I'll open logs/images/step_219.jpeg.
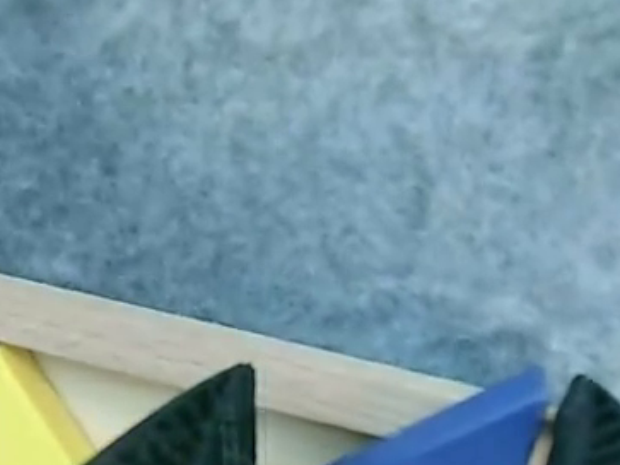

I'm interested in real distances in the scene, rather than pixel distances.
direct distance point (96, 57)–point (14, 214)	34 mm
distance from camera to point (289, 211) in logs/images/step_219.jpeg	134 mm
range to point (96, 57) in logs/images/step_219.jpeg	136 mm
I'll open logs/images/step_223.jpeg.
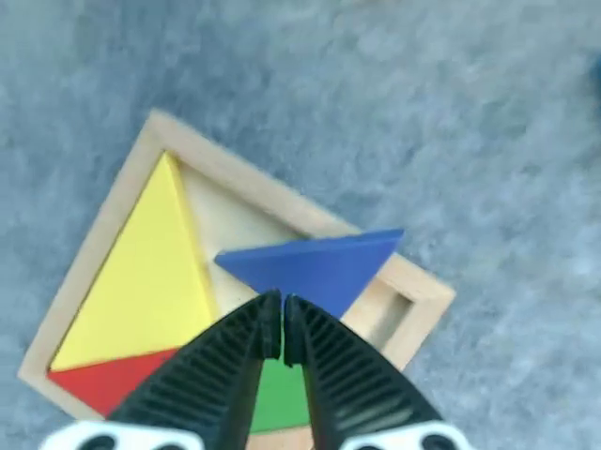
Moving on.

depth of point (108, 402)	160 mm
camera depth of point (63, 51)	159 mm
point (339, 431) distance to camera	79 mm
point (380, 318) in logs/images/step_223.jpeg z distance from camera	148 mm
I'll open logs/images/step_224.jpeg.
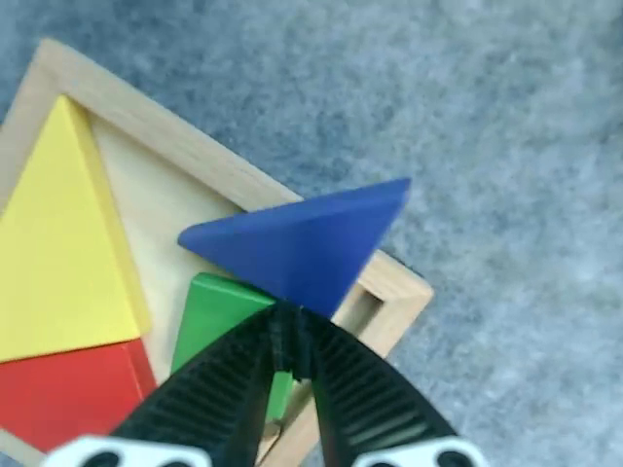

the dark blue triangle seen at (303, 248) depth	106 mm
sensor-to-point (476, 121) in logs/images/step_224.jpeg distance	114 mm
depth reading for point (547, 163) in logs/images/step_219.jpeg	123 mm
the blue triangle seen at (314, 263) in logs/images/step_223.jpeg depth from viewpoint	141 mm
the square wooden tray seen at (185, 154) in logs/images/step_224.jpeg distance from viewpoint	114 mm
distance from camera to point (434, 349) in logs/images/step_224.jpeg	130 mm
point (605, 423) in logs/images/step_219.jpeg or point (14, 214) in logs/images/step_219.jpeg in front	Point (605, 423) in logs/images/step_219.jpeg
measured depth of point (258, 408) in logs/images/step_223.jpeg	150 mm
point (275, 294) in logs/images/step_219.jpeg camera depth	137 mm
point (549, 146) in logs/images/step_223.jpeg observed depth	137 mm
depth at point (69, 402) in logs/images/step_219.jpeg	148 mm
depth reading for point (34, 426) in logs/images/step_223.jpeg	176 mm
